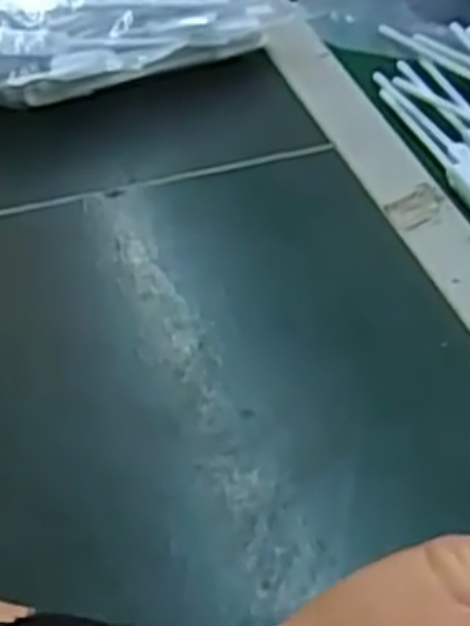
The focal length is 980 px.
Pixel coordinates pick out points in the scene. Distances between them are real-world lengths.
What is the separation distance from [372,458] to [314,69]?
34.5 centimetres

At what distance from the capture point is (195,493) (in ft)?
1.341

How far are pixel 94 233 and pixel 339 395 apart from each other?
0.180m

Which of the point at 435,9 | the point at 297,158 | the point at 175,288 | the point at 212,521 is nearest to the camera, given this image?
the point at 212,521

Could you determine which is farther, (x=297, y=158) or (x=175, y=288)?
(x=297, y=158)

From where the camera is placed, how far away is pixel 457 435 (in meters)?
0.411

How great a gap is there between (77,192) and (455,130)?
0.223 meters

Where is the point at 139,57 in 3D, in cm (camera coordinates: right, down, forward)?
(-5.5, -15.2, 62.6)

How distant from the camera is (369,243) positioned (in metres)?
0.521

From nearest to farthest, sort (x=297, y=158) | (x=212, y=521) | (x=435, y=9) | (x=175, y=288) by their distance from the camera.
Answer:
(x=212, y=521) → (x=175, y=288) → (x=297, y=158) → (x=435, y=9)

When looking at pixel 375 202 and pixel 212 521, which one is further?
pixel 375 202

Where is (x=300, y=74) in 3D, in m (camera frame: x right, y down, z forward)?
(0.045, -0.156, 0.667)

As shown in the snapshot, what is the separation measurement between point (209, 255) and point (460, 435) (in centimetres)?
17.9

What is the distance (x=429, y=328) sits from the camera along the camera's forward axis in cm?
47.1

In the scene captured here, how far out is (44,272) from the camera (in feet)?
1.762

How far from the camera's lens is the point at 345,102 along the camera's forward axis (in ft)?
2.129

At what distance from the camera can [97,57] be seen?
0.617m

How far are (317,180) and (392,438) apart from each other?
0.206 m

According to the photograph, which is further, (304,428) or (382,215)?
(382,215)

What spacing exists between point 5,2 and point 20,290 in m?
0.183

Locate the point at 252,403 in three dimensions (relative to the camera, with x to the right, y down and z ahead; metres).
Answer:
(0.008, 0.041, 0.440)

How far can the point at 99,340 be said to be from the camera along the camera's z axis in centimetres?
48.7

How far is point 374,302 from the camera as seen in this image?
0.485m
